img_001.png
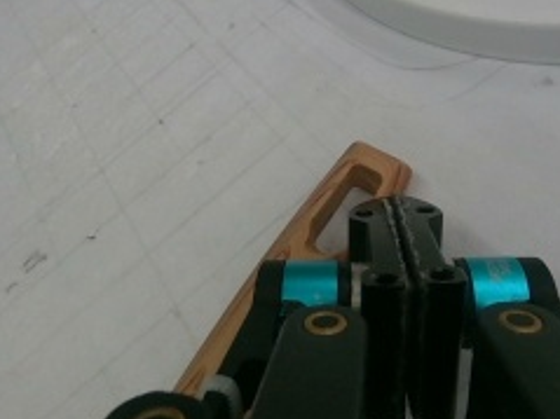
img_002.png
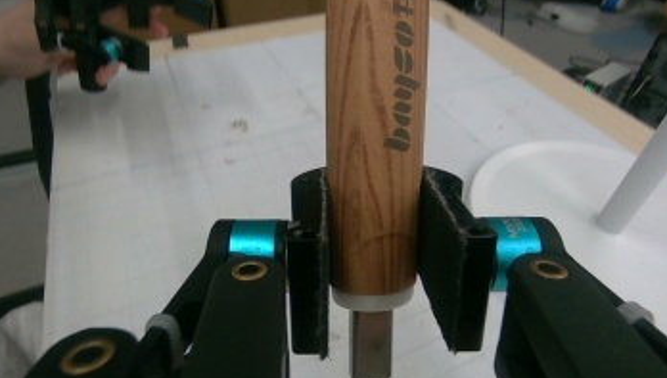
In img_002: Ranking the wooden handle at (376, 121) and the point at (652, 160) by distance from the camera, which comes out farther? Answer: the point at (652, 160)
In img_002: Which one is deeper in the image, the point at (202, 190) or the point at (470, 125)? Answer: the point at (470, 125)
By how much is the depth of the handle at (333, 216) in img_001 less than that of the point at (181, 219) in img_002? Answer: 8.3 inches
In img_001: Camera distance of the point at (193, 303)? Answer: approx. 5.0 inches
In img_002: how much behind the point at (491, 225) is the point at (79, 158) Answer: approx. 11.4 inches
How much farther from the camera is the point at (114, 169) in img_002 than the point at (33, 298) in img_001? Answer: 8.3 inches
